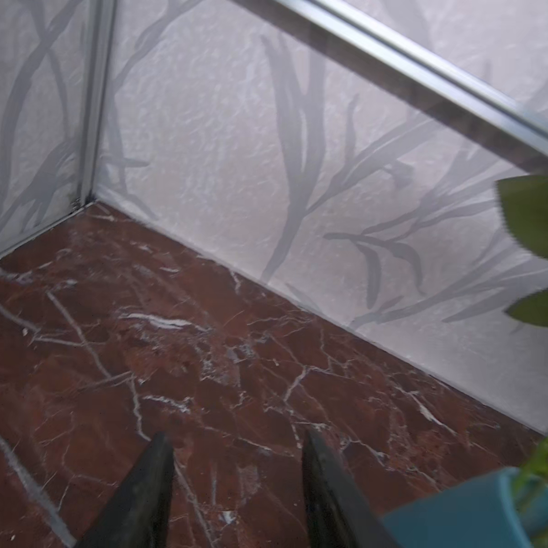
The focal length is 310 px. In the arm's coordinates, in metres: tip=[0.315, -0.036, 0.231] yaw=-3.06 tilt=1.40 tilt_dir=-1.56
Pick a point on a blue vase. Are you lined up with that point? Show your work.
Blue vase: at (467, 516)
Spot straight below the gripper: below the image
Gap right in the image: about 0.146 m
Gap up in the image: about 0.010 m
Image right, in the arm's axes = (cos(yaw), sin(yaw)) = (cos(-3.06), sin(-3.06)) = (-0.997, -0.082)
Image up, in the arm's axes = (-sin(yaw), cos(yaw)) = (0.082, -0.997)
Move = gap right * image right + gap up * image up = 0.146 * (-0.997, -0.082) + 0.010 * (0.082, -0.997) = (-0.145, -0.022) m
Target = tip + move = (0.315, -0.036) + (-0.145, -0.022) = (0.170, -0.058) m
Distance to move = sqrt((-0.145)^2 + (-0.022)^2) = 0.147 m
Lined up (within 0.02 m)? 0.147 >= 0.02, so no
